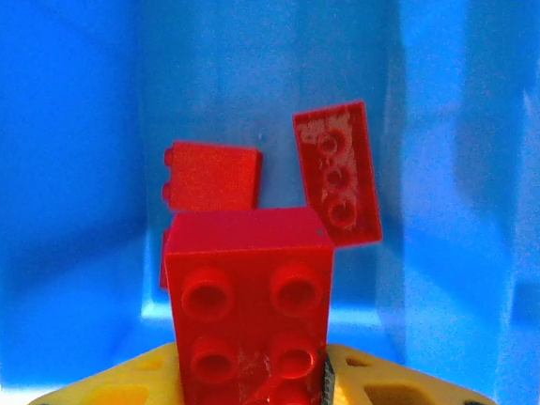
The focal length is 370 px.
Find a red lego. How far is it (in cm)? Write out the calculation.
Pixel: (249, 272)
Edge pixels: (175, 329), (326, 329)
Span in pixels = 326 - 175 = 151 px
Physical span ≈ 3.0 cm
Distance = focal length × physical span / span in pixels = 370 × 3.0 / 151 = 7.4 cm
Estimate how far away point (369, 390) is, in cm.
7.0
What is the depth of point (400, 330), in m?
0.16
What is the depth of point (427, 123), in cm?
13.5
